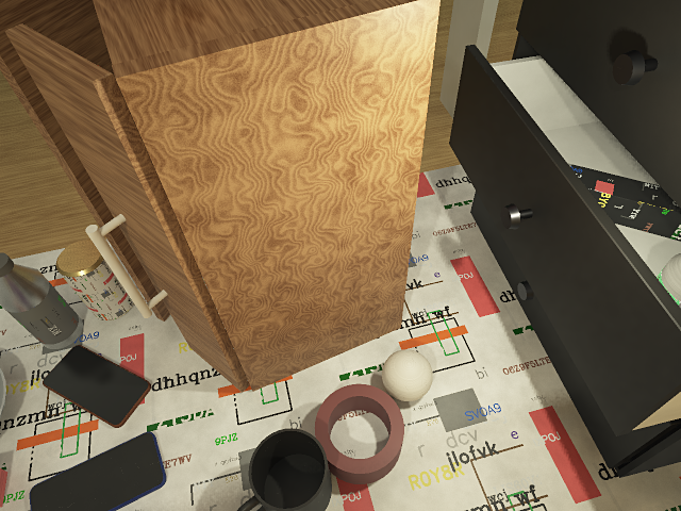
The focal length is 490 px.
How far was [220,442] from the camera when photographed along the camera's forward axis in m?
0.632

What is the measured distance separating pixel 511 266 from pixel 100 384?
616 mm

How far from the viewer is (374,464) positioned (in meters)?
0.562

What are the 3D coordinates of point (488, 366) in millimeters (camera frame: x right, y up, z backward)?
(208, -156, -683)

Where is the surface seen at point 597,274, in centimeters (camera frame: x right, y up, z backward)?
(22.7, -1.6, -43.2)

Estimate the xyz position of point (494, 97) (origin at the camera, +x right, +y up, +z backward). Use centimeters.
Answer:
(17.5, 18.0, -55.6)

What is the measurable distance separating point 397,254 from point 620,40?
300 millimetres

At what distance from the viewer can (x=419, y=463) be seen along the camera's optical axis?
607 mm

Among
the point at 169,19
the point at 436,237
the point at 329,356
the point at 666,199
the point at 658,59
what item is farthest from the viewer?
the point at 436,237

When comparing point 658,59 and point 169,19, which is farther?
point 658,59

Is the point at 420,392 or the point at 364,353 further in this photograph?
the point at 364,353

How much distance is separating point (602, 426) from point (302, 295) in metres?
0.390

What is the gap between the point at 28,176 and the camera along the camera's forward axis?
214.8 cm

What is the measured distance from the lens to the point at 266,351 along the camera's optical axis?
0.611m

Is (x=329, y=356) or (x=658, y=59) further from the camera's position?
(x=329, y=356)

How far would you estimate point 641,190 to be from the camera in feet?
1.927

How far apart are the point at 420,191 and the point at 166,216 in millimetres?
588

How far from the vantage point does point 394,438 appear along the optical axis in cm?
58.0

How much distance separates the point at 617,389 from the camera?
1.430 feet

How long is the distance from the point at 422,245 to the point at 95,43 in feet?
1.793

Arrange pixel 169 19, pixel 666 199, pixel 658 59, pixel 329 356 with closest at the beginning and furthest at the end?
pixel 169 19 < pixel 658 59 < pixel 666 199 < pixel 329 356

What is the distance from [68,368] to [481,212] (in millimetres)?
672

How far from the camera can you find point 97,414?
2.140ft
